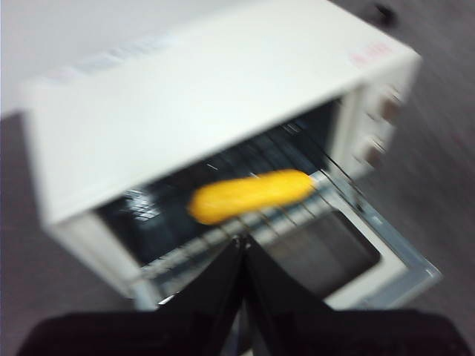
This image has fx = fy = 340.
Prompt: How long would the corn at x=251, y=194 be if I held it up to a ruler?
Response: ~13.7 cm

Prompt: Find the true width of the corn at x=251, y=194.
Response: ~3.8 cm

